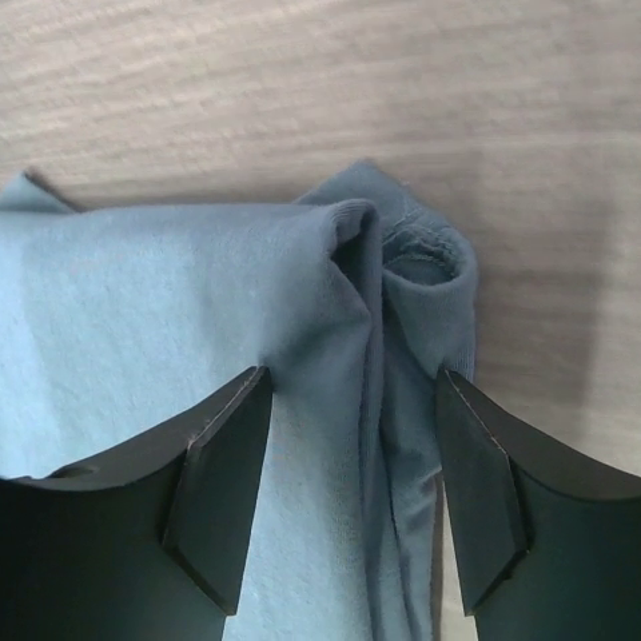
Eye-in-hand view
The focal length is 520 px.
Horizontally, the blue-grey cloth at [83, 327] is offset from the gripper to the left.
